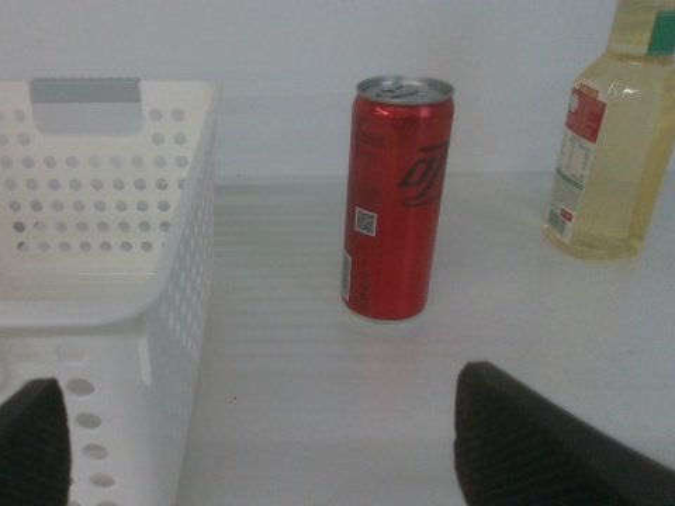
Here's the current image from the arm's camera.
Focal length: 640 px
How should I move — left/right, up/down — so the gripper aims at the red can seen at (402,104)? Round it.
Just 8cm to the right and 3cm up.
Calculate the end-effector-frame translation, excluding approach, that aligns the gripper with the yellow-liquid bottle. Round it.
25cm to the right and 2cm up.
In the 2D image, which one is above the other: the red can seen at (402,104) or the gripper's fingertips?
The red can seen at (402,104) appears above the gripper's fingertips in the 2D image.
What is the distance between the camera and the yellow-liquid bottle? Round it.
Maybe 42cm.
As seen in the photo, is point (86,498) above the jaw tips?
No.
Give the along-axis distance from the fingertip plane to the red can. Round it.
Around 24cm to go.
